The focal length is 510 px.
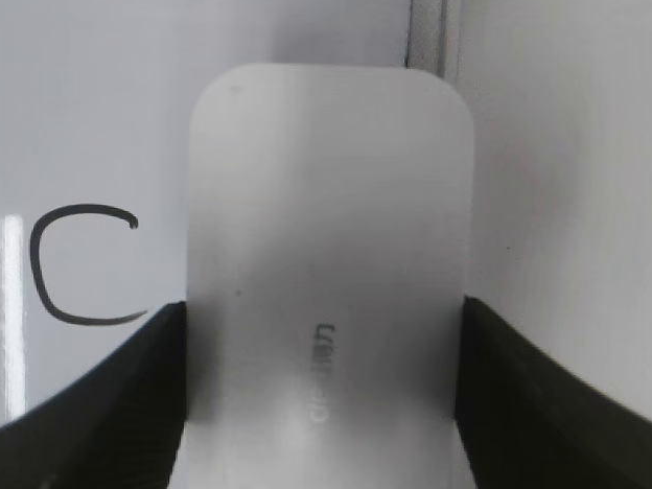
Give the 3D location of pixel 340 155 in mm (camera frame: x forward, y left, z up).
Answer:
(107, -3, 19)

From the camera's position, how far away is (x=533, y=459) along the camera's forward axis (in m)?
0.08

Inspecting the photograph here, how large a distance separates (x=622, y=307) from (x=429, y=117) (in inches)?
5.32

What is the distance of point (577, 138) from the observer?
0.19 meters

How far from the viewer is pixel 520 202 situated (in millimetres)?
192

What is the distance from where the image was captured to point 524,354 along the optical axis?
3.65 inches

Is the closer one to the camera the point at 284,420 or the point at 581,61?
the point at 284,420

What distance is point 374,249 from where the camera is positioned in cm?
10.8

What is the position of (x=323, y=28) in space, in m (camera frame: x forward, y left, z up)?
(0.182, 0.001, 0.077)

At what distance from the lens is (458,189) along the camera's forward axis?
108 mm

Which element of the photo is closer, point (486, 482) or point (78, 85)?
point (486, 482)

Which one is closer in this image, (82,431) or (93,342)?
(82,431)

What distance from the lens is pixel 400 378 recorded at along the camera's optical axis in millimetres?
111

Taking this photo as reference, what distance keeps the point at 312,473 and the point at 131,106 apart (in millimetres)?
143

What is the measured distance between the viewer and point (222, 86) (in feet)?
0.35

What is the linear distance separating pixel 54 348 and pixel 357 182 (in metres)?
0.15

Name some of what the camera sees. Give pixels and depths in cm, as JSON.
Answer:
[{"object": "eraser", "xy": [327, 237], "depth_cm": 10.8}]

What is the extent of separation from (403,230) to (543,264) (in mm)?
109
